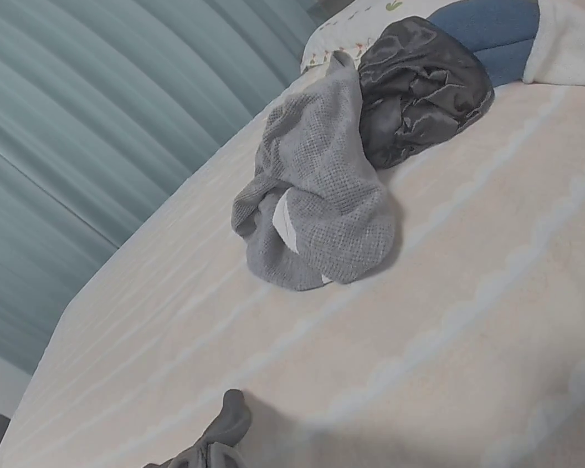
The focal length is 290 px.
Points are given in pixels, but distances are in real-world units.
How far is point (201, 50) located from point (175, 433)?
1480 millimetres

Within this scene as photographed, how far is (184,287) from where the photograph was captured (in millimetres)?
422

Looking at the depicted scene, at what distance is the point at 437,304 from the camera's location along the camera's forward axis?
0.609 ft

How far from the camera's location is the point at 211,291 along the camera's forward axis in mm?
359

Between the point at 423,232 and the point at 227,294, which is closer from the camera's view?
the point at 423,232

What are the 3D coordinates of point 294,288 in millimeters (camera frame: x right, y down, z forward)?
(3, 49, 264)

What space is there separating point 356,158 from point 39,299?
210.3cm

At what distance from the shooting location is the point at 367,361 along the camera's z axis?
0.181 metres

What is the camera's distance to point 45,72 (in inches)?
39.20

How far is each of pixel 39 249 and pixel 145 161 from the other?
0.882 metres

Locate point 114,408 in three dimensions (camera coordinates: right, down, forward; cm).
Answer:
(-23.3, 23.5, 28.9)

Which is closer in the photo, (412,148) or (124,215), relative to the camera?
(412,148)

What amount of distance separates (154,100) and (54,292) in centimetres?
135.3

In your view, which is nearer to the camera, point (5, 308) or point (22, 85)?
point (22, 85)

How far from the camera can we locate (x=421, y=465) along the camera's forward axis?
0.387ft

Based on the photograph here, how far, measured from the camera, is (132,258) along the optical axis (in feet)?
2.695

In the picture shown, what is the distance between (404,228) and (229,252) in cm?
24.4

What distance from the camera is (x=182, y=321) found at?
0.349 meters

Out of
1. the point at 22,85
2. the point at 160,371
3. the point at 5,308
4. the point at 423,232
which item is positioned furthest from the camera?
the point at 5,308

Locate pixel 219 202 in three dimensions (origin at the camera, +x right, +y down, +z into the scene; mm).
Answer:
(-151, -71, 609)

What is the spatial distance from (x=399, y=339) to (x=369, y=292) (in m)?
0.049

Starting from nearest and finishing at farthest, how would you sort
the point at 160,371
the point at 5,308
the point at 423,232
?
the point at 423,232 < the point at 160,371 < the point at 5,308

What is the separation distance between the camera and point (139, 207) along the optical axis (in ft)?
4.519
